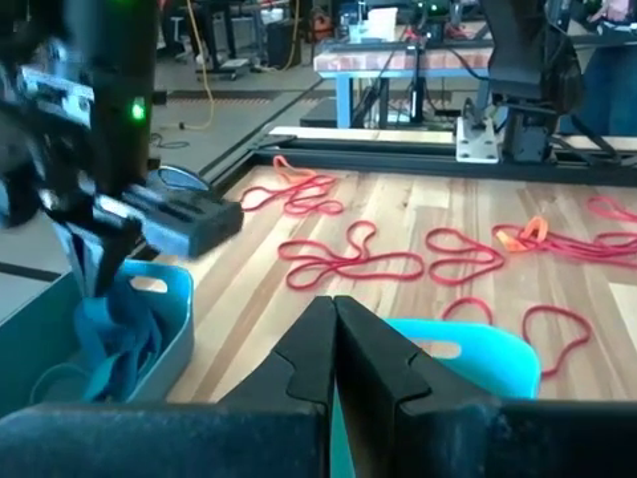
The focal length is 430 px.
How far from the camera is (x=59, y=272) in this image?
76.89 inches

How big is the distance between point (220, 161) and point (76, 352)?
2905 millimetres

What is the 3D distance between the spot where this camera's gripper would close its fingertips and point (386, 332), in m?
0.028

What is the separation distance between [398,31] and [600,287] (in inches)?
71.01

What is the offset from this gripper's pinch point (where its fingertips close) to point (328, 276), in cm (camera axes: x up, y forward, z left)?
(-1.4, 28.0, -0.4)

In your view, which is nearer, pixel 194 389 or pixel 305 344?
pixel 305 344

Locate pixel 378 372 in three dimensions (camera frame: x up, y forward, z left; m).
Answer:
(-0.021, 0.068, -0.009)

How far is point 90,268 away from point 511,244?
13.98 inches

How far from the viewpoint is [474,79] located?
55.84 inches

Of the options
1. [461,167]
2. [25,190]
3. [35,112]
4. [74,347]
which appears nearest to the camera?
[25,190]

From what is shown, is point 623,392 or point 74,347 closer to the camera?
point 623,392

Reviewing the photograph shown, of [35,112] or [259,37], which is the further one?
[259,37]

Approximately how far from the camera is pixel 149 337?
30.1 cm

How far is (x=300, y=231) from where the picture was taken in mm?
461

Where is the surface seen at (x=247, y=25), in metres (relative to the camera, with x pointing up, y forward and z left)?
(2.918, 5.848, 0.979)

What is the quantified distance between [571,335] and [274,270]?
242mm

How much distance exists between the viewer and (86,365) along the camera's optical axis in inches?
11.46

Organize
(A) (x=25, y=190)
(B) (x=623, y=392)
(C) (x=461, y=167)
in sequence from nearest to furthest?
(A) (x=25, y=190), (B) (x=623, y=392), (C) (x=461, y=167)

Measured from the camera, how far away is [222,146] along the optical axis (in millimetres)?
3372

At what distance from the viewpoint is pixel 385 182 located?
1.818 ft

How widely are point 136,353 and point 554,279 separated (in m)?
0.336

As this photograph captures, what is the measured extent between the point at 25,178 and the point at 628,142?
0.713 metres

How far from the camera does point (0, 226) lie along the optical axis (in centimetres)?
18.2

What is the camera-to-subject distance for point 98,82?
0.202 meters

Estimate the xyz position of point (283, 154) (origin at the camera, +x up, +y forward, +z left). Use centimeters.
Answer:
(12.1, 61.7, 5.1)

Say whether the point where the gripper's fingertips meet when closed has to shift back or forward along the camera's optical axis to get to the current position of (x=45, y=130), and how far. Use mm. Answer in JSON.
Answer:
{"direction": "forward", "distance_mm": 84}

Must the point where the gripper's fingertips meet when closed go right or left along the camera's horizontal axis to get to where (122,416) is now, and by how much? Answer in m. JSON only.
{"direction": "left", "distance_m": 0.020}
